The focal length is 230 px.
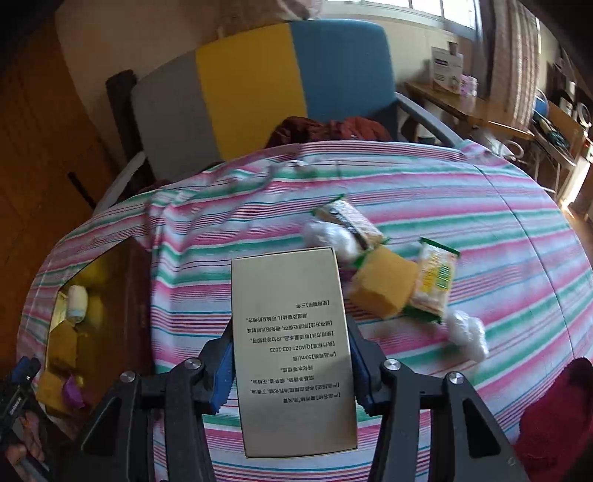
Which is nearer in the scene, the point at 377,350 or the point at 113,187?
the point at 377,350

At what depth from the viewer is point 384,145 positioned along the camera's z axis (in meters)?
0.40

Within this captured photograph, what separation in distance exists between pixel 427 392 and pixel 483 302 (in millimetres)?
242

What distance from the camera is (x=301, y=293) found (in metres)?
0.10

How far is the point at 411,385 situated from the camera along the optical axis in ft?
0.21

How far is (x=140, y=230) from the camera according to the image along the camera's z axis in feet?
1.32

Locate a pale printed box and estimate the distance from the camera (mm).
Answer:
(292, 333), 93 mm

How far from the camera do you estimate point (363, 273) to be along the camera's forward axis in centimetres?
22.0

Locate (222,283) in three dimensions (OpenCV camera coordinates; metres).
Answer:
(-0.089, 0.031, 0.287)

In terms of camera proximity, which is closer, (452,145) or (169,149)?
(452,145)

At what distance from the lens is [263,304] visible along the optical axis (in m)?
0.10

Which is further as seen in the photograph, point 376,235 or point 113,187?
point 113,187

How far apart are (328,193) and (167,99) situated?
34.09 inches

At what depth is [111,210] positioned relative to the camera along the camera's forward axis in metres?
0.46

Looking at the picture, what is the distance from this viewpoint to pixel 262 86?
26.28 inches

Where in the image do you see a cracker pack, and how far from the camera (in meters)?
(348,218), 0.289 meters

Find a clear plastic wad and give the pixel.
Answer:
[466,335]

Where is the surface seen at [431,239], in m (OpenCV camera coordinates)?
(0.197, -0.028, 0.278)

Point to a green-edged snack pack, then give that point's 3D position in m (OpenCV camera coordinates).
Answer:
(433, 282), at (0.161, 0.026, 0.222)

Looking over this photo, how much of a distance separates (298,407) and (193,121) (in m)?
1.01

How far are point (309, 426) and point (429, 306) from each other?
197 mm
